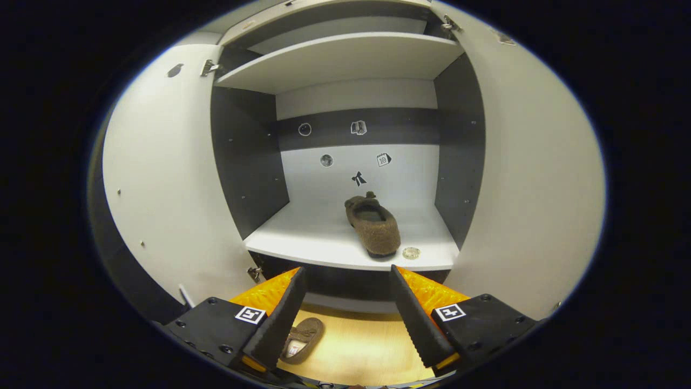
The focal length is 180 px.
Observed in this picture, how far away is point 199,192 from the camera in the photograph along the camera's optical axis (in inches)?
9.27

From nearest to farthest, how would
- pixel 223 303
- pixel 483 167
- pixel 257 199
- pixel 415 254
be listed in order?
pixel 223 303 < pixel 483 167 < pixel 415 254 < pixel 257 199

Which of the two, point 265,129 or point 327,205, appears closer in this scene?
point 265,129

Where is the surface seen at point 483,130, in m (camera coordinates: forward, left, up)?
(0.174, -0.203, 0.114)

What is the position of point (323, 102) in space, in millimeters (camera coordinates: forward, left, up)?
(444, 70, 330)

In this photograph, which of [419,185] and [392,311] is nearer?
[392,311]

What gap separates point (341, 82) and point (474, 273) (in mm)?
598

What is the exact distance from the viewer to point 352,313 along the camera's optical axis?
1.420ft

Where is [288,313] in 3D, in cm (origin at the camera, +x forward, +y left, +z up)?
(8.5, 3.8, -8.6)

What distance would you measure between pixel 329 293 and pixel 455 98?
620 mm

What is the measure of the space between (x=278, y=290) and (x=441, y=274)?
0.32 meters

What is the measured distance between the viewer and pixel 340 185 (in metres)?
0.55

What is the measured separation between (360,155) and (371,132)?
0.09 metres

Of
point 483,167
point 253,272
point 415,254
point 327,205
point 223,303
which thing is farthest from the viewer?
point 327,205

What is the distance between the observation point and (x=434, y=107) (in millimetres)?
384

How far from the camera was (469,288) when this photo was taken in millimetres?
170

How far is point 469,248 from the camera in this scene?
206mm

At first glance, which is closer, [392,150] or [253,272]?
[253,272]

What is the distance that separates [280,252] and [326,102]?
476mm

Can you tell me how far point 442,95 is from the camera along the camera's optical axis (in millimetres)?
310

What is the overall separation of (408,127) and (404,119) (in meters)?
0.03

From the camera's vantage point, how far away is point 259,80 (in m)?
0.29

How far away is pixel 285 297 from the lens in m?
0.09
